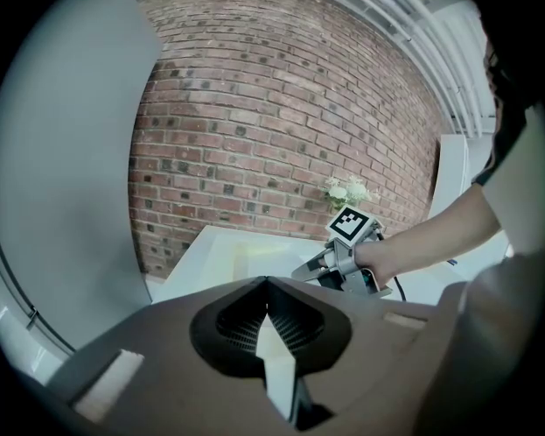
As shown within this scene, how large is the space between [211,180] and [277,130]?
13.14 inches

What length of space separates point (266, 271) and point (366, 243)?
25.8cm

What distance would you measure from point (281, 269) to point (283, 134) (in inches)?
19.58

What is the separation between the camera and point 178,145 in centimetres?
41.0

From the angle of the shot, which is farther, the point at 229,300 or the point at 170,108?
the point at 170,108

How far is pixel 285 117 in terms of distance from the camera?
0.454m

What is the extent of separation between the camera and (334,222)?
8.96 inches

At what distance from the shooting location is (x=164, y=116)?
1.157 ft

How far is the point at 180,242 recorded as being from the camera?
53.8cm

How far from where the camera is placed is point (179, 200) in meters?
0.481

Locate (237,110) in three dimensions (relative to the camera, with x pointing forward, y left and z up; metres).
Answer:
(0.413, 0.133, 0.412)

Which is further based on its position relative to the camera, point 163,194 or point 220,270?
point 163,194

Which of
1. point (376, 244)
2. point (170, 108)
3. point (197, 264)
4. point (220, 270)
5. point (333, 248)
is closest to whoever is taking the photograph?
point (376, 244)

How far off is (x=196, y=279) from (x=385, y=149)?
104.7 centimetres

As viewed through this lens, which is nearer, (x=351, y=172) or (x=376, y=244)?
(x=376, y=244)

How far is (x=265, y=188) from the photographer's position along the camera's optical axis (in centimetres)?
53.7

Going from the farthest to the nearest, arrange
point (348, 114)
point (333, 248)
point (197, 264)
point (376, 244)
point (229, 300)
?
point (348, 114)
point (197, 264)
point (333, 248)
point (376, 244)
point (229, 300)

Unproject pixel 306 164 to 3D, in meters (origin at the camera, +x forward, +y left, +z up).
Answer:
(0.534, -0.147, 0.231)

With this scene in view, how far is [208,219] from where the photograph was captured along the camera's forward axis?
1.743ft

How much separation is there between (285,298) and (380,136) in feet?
3.014

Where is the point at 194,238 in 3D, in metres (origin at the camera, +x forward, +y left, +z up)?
(0.545, 0.352, -0.095)

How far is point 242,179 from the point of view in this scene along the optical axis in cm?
50.7

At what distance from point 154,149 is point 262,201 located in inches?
20.25
